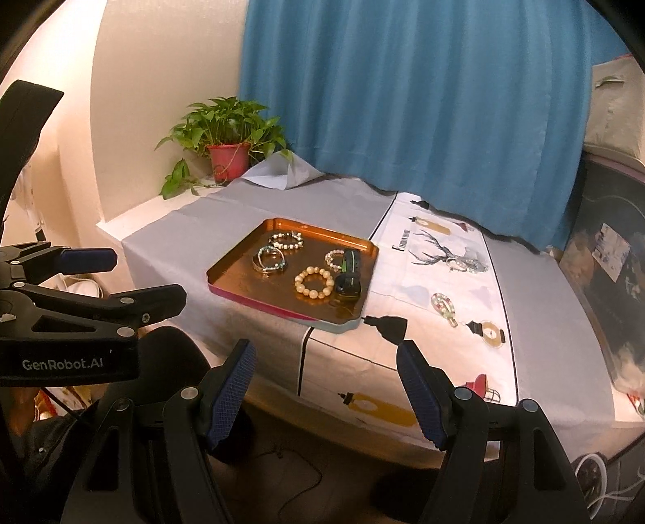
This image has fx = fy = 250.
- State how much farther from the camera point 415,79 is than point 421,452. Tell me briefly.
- Roughly 16.2 cm farther from the camera.
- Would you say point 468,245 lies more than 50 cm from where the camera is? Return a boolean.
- true
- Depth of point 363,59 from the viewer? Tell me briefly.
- That's 62.7 cm.
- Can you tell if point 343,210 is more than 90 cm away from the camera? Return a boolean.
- false
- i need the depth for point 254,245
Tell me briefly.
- Depth: 49.0 cm.
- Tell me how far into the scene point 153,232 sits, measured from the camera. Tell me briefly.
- 49.8 cm or so.
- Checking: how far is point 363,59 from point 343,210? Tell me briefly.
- Roughly 54.1 cm in a straight line.
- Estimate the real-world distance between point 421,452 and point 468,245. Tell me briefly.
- It's about 54.9 cm.
